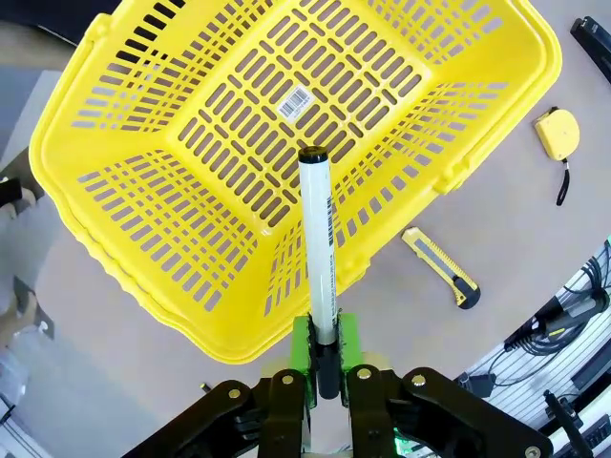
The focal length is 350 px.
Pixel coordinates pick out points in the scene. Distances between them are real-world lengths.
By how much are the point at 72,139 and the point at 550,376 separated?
3.159 ft

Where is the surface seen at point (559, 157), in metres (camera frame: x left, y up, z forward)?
(-0.317, 0.092, 0.339)

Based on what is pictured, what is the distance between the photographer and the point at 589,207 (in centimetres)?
36.8

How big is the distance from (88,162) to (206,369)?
364 millimetres

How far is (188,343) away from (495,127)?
1.580 feet

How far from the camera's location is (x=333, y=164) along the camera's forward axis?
1.254ft

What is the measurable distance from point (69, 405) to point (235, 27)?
9.082 feet

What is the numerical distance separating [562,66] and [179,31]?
449 mm

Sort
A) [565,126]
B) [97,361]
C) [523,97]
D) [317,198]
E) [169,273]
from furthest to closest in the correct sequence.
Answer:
[97,361]
[565,126]
[169,273]
[523,97]
[317,198]

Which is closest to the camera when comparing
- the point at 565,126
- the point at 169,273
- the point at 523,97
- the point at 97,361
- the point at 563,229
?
the point at 523,97

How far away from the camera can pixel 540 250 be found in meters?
0.394

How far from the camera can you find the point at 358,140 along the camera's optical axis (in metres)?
0.371

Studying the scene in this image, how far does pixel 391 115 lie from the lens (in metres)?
0.359

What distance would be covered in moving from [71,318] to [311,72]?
55.6 cm

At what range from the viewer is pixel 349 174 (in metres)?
0.359

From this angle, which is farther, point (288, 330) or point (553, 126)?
point (553, 126)

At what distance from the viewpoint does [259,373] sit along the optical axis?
0.488m

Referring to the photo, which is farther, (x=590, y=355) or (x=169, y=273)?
(x=590, y=355)

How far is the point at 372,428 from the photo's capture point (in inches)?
3.06

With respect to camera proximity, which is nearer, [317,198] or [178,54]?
[317,198]

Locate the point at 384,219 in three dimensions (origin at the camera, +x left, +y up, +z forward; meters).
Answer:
(-0.052, 0.008, 0.219)

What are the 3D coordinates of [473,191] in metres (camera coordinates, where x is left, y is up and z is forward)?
(-0.204, 0.049, 0.382)

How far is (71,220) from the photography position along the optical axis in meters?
0.229
